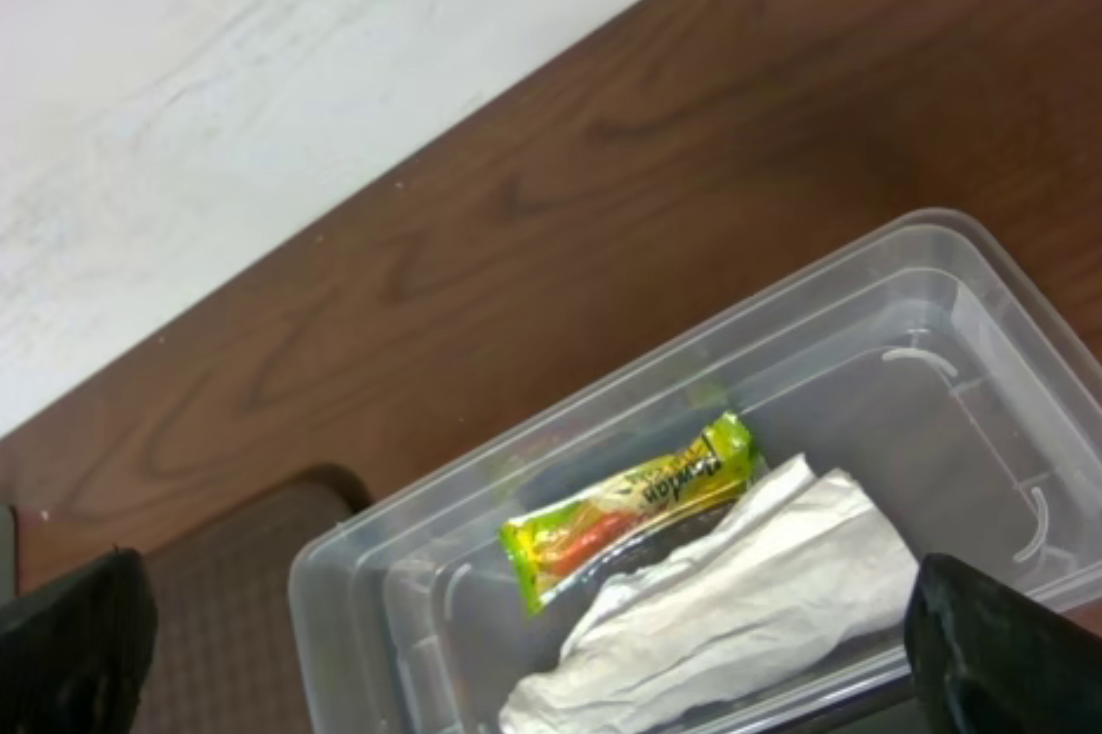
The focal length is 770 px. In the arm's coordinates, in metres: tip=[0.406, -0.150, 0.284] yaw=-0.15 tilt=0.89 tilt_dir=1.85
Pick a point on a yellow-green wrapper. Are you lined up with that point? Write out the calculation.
Yellow-green wrapper: pixel (561, 539)
Where the gripper would land, going straight down: (818, 623)
Gap right in the image ≈ -0.111 m
Gap up in the image ≈ 0.039 m
Image right, in the arm's axes = (cos(yaw), sin(yaw)) = (cos(-0.15), sin(-0.15)) = (0.989, -0.149)
Image up, in the arm's axes = (-sin(yaw), cos(yaw)) = (0.149, 0.989)
Move = gap right × image right + gap up × image up = -0.111 × (0.989, -0.149) + 0.039 × (0.149, 0.989) = (-0.104, 0.055) m
New position = tip + move = (0.406, -0.150) + (-0.104, 0.055) = (0.302, -0.095) m
Distance to move = √((-0.104)² + 0.055²) = 0.118 m
Lined up (within 0.02 m)? 0.118 ≥ 0.02, so no
